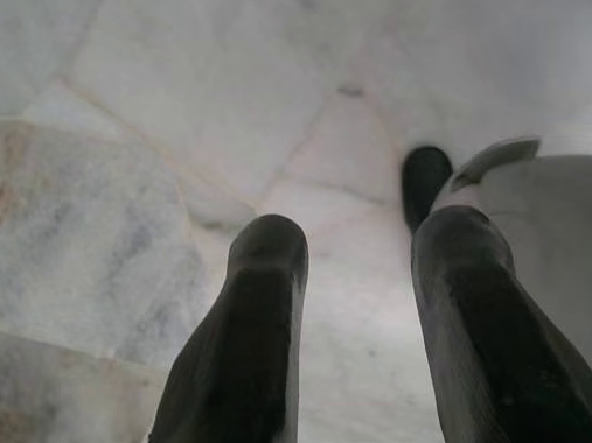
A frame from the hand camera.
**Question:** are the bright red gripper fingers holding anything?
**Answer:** The fingers are black, and nothing's between them.

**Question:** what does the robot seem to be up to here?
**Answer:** Hard to say for sure, but it looks to be moving over the floor near a greyish object on the right, maybe to pick it up.

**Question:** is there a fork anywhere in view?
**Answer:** No, no fork in view.

**Question:** Compute the depth difference, point (55, 324) minus point (402, 176).
**Answer:** 4.1in

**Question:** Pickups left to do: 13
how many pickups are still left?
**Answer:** There are 13 pickups left.

**Question:** Estimate the camera's range to the pale marble floor at (160, 92).
**Answer:** 23.5in

**Question:** hey which is further back, point (132, 41) or point (5, 375)
**Answer:** point (5, 375)

